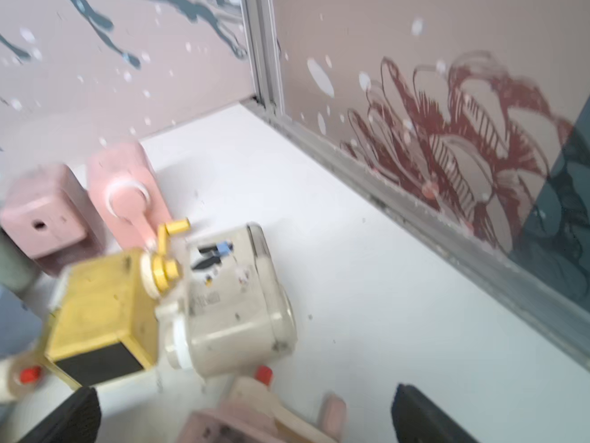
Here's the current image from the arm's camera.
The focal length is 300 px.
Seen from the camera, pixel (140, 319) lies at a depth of 18.6 cm.
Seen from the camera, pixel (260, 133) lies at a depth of 41.9 cm.
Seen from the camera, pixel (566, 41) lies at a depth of 20.9 cm.
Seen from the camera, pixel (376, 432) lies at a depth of 16.9 cm.
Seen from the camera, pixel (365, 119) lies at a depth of 38.7 cm.
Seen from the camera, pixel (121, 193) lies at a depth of 22.5 cm.
